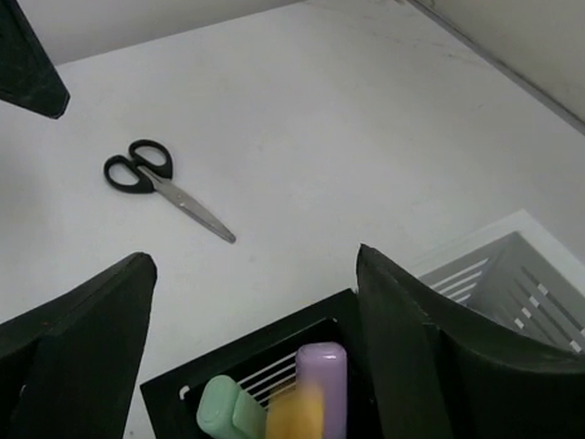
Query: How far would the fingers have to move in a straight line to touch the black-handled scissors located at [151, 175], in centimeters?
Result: 34.0 centimetres
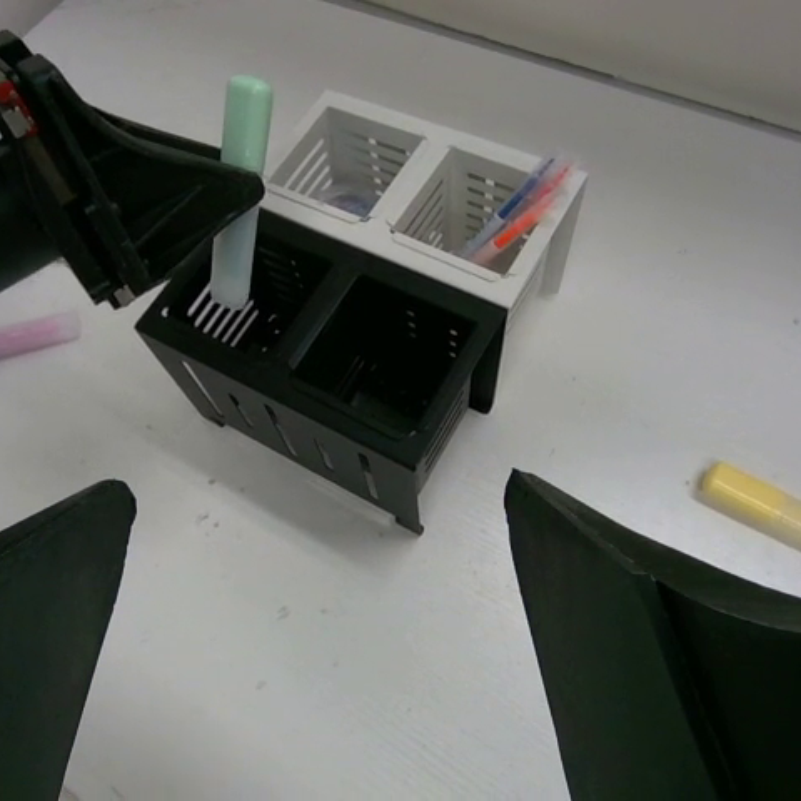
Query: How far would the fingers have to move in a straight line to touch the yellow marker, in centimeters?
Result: 36.6 centimetres
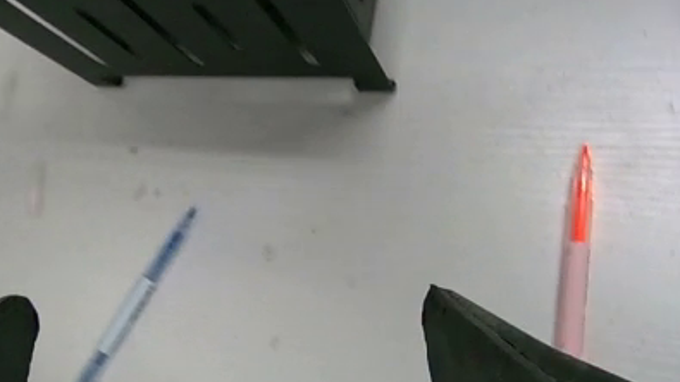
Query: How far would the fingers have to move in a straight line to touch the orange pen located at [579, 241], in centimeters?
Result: 20.7 centimetres
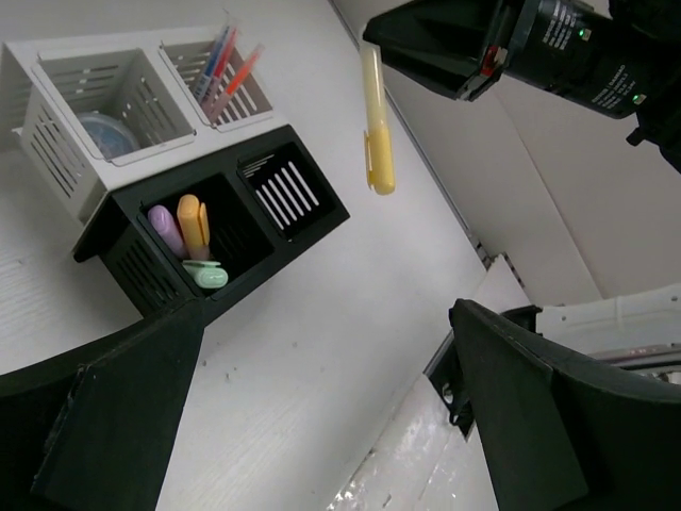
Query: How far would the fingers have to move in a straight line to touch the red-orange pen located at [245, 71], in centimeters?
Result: 30.8 centimetres
